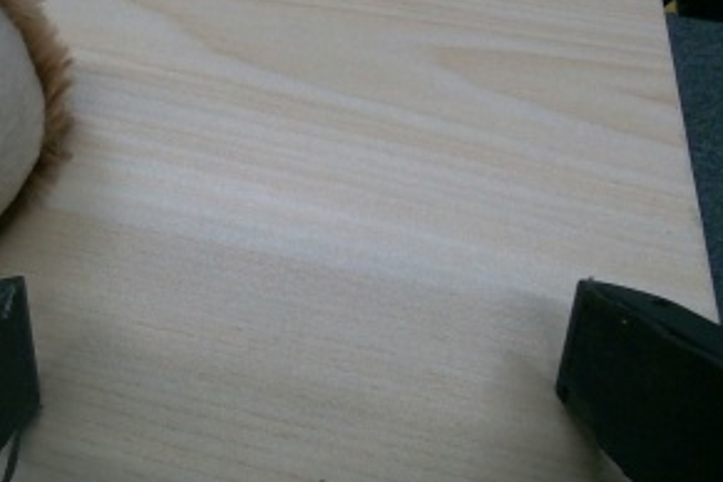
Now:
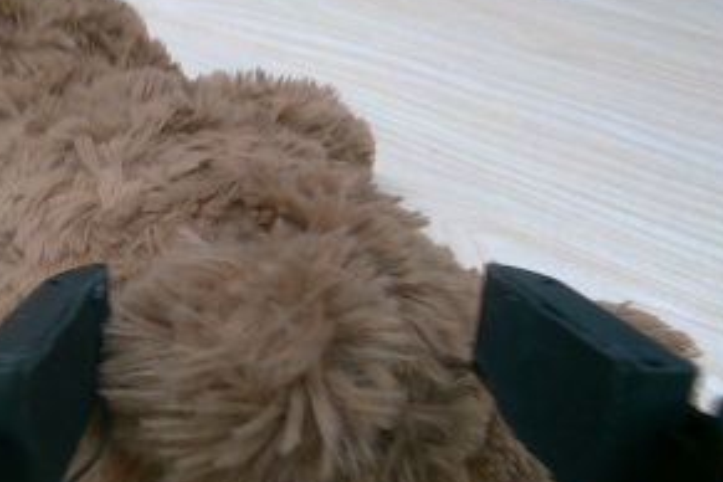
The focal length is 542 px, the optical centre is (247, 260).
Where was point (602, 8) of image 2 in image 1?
out of view
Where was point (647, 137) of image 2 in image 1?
out of view
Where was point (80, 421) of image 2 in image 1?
on the gripper
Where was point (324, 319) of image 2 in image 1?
out of view
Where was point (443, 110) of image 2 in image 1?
out of view
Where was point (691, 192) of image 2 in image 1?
out of view
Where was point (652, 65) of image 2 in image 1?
out of view
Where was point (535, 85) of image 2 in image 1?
out of view
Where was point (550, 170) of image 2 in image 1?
out of view
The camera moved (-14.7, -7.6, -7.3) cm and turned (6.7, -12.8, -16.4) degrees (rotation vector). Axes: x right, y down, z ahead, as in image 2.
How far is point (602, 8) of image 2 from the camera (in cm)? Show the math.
Same point in image 1: out of view, so can't triangulate
Depth ≈ 35.2 cm
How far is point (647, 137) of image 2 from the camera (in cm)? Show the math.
Same point in image 1: out of view, so can't triangulate
Depth ≈ 28.3 cm
